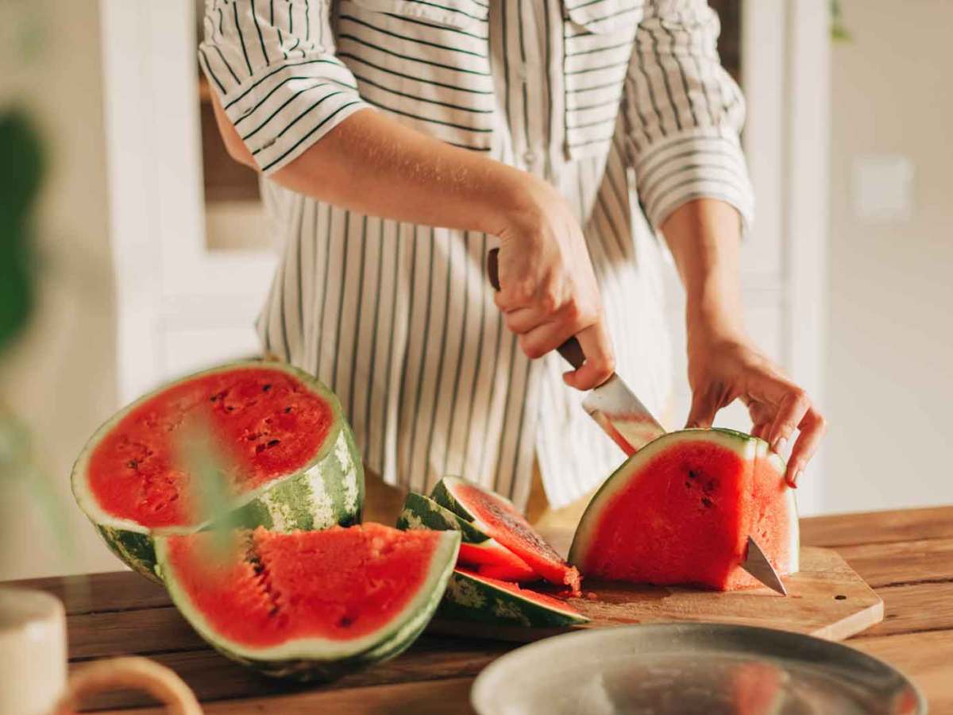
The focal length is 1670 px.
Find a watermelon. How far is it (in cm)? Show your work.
Position in the image: (310, 595)
Opposite edges: (172, 595), (444, 589)
Size in pixels = sqrt((444 - 172)^2 + (595 - 589)^2) = 272 px
Physical size: about 17.0 cm
Distance = focal length * physical size / size in pixels = 1670 * 17.0 / 272 = 104.4 cm
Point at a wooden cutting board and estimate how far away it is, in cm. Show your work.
Position in the image: (796, 611)
Opposite edges: (430, 626), (876, 596)
Size in pixels = sqrt((876 - 430)^2 + (626 - 596)^2) = 447 px
Physical size: about 31.3 cm
Distance = focal length * physical size / size in pixels = 1670 * 31.3 / 447 = 116.9 cm
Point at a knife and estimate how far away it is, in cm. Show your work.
Position in the image: (633, 425)
Opposite edges: (487, 257), (785, 594)
Size in pixels = sqrt((785 - 487)^2 + (594 - 257)^2) = 450 px
Physical size: about 35.6 cm
Distance = focal length * physical size / size in pixels = 1670 * 35.6 / 450 = 132.1 cm
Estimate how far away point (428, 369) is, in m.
1.499
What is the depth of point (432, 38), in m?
1.407
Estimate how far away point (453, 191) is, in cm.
127.7
